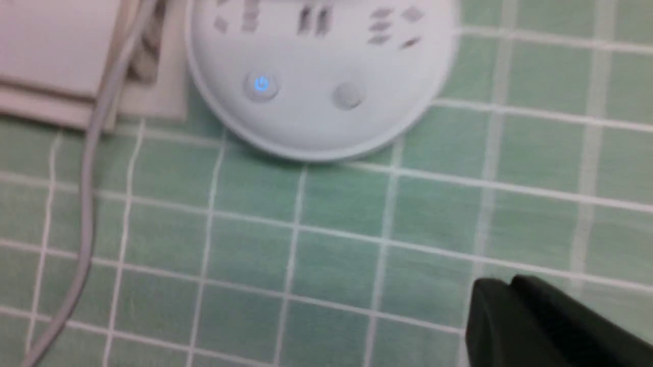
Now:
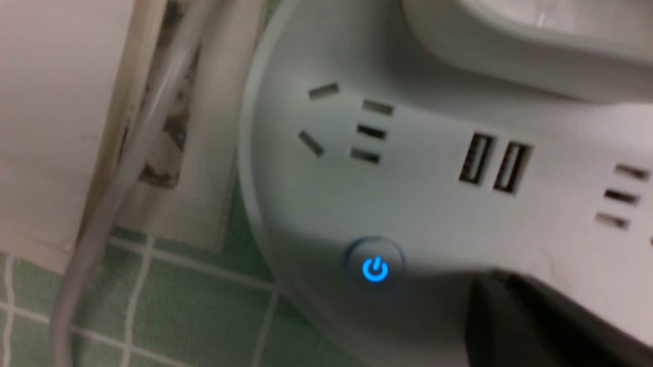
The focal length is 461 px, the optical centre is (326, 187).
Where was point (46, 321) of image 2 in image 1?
[76, 186]
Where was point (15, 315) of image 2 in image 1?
[55, 185]
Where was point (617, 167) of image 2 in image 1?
[404, 15]
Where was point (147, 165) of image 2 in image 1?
[139, 64]
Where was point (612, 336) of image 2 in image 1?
on the gripper
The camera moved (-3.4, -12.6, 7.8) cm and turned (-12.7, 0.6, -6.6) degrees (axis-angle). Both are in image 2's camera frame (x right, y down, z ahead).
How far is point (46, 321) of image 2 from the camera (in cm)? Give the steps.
In image 1: (76, 186)
Lens distortion: small
Without the rotation = (76, 186) rotated by (12.7, -0.6, 6.6) degrees = (69, 51)
Parallax in y = 51 - 321 = -270 px
Pixels from centre = 51 - 187 = -136 px
Depth = (focal length * move down - pixels from centre * move ahead) / parallax = (461 * (-12.6) - (-136) * 7.8) / (-270) = (-5808.6 - (-1060.8)) / (-270) = -4747.8 / (-270) = 17.6 cm
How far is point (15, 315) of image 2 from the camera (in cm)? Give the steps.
In image 1: (55, 185)
Lens distortion: small
Without the rotation = (55, 185) rotated by (12.7, -0.6, 6.6) degrees = (47, 48)
Parallax in y = 48 - 315 = -267 px
Pixels from centre = 48 - 187 = -139 px
Depth = (focal length * move down - pixels from centre * move ahead) / parallax = (461 * (-12.6) - (-139) * 7.8) / (-267) = (-5808.6 - (-1084.2)) / (-267) = -4724.4 / (-267) = 17.7 cm
